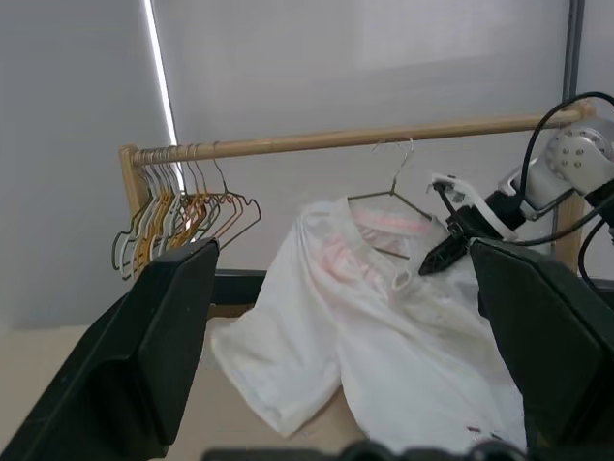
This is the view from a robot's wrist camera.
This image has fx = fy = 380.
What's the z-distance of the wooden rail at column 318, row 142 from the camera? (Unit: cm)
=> 69.0
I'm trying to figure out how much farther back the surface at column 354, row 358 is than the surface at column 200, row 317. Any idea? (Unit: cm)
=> 37.6
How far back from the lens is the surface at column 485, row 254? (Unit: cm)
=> 9.8
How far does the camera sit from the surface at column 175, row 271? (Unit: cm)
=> 7.7
